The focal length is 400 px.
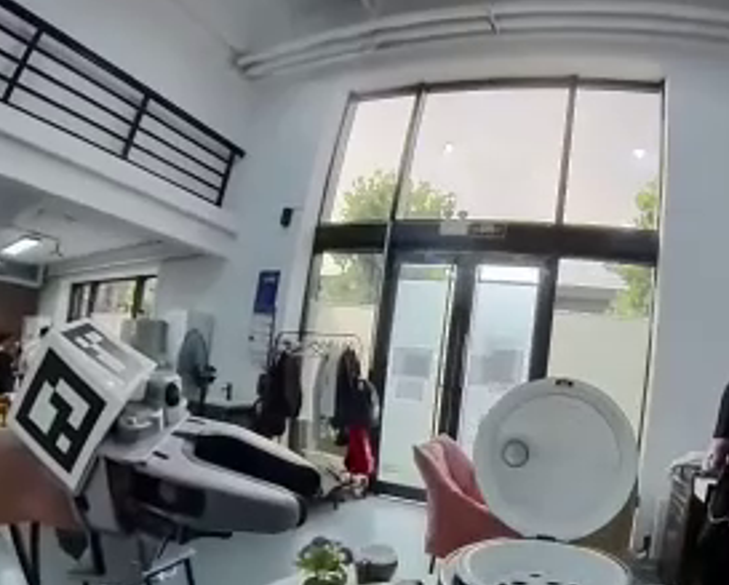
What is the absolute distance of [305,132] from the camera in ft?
16.11

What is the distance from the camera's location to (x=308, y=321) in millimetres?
4548

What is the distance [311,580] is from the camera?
612mm

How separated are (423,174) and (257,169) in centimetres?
200.2

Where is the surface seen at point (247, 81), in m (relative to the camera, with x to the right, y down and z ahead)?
(-1.567, -2.607, 5.278)

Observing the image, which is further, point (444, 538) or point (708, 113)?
point (708, 113)

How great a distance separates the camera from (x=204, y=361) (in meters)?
3.96

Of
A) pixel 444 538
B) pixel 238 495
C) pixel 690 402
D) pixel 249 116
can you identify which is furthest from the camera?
pixel 249 116

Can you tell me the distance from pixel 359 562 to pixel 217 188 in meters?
4.98

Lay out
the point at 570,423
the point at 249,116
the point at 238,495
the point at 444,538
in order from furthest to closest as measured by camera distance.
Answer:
the point at 249,116 → the point at 444,538 → the point at 570,423 → the point at 238,495

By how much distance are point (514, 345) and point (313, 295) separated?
2.23m

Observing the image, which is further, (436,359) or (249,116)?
(249,116)

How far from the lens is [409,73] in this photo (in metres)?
4.55

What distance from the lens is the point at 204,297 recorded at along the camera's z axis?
16.436 ft

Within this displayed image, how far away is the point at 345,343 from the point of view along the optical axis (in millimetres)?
3833

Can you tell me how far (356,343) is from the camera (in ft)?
12.79

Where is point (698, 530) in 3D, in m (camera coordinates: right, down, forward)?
(1.718, 1.251, 1.394)

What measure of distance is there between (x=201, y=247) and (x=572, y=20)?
4333mm

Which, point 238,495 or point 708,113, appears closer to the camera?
point 238,495

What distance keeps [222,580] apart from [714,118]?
5.09m

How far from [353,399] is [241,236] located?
2.45 metres

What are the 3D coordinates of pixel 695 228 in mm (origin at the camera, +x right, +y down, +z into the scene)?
(2559, -681, 2581)

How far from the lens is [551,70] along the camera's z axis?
380.8 cm
